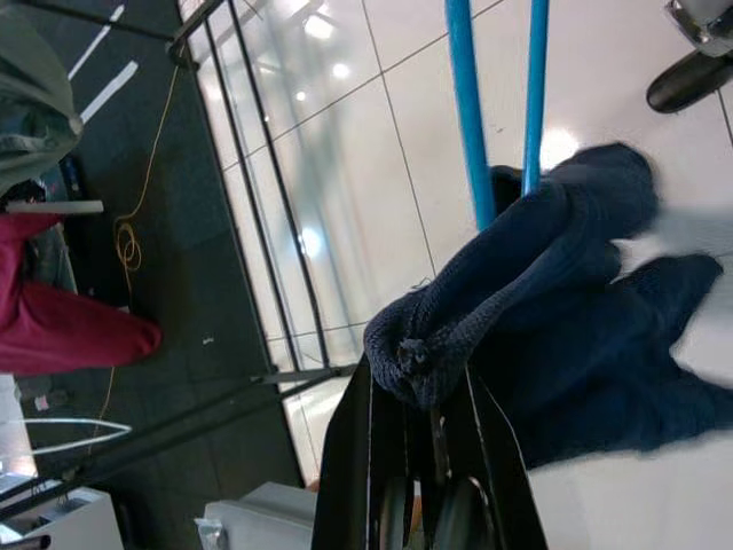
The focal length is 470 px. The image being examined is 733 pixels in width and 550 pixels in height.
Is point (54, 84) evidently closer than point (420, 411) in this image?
No

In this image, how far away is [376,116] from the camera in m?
1.037

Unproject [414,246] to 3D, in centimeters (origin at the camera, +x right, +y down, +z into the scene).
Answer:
(10.2, -6.0, 103.6)

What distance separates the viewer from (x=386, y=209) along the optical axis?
106.1cm

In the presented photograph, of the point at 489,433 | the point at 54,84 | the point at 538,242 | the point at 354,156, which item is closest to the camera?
the point at 489,433

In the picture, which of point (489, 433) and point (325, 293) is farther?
point (325, 293)

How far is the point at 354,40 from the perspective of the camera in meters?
1.041

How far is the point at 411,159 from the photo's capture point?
1.007m

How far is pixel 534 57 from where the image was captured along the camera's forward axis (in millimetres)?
212

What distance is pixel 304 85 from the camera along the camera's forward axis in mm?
1139

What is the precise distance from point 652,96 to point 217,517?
1.286 meters

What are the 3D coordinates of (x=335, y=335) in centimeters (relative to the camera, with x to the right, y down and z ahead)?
(-8.6, 15.9, 121.9)

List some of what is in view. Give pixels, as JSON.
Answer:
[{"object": "blue bars", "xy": [465, 138]}]

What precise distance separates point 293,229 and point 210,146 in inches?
17.83

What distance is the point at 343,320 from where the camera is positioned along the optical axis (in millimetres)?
1186

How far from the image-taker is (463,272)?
0.087 metres

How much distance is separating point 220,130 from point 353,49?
0.509m

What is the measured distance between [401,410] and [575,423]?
0.205 ft
